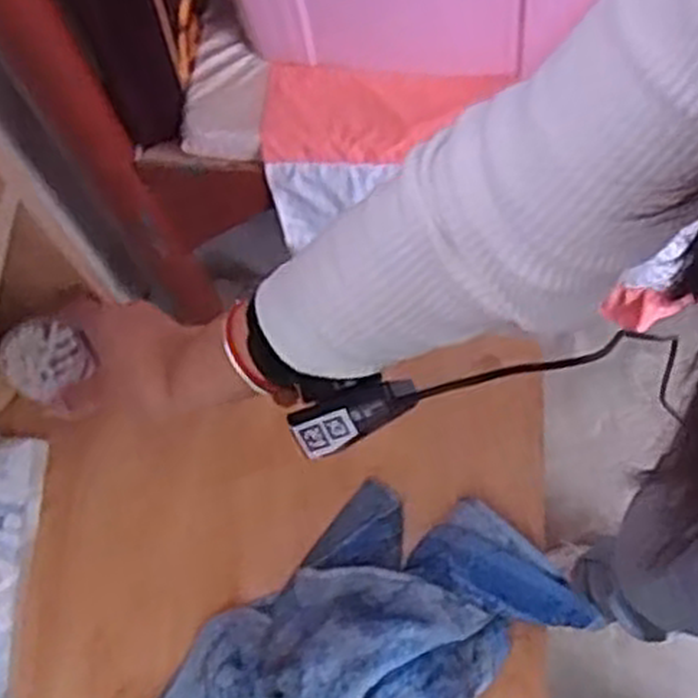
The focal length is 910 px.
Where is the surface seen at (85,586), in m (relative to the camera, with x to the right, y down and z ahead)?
(-0.184, 0.167, 0.661)

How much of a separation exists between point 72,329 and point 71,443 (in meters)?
0.110

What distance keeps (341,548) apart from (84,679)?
0.194 metres

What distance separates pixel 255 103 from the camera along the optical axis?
42.06 inches

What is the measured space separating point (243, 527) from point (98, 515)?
10.4 centimetres

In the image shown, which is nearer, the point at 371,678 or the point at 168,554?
the point at 371,678

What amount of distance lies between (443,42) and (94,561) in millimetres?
656

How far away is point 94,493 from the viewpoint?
690 millimetres

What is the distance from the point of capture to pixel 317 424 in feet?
1.698

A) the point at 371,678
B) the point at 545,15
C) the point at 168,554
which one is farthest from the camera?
the point at 545,15

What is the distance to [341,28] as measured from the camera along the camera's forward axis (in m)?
0.993

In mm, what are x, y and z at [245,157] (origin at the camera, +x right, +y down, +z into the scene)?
(-115, -216, 1052)

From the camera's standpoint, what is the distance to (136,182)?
111.1 centimetres

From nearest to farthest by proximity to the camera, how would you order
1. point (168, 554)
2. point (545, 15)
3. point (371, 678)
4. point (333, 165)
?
point (371, 678) < point (168, 554) < point (545, 15) < point (333, 165)

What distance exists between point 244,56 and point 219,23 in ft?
0.173

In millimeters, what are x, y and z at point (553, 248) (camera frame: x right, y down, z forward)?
(83, -40, 363)

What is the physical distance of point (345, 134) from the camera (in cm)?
102.1

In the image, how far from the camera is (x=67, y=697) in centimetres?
63.8

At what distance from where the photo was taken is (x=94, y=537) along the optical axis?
2.221 ft

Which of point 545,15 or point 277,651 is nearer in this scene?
point 277,651

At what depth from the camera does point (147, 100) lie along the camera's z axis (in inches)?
40.37

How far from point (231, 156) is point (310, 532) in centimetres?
52.6

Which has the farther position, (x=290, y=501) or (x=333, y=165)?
(x=333, y=165)
